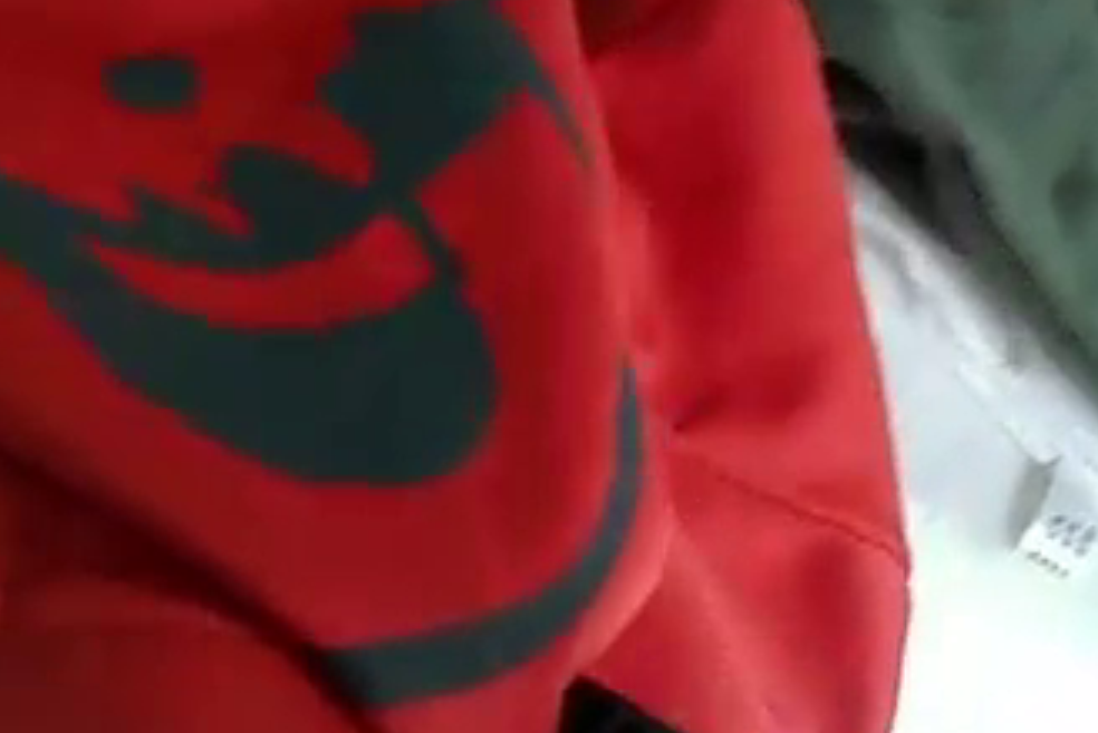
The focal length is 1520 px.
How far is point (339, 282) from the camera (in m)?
0.128
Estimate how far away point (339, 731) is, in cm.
11.4
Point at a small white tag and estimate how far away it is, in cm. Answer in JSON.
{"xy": [1059, 540], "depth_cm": 25.7}
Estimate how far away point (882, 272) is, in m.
0.248
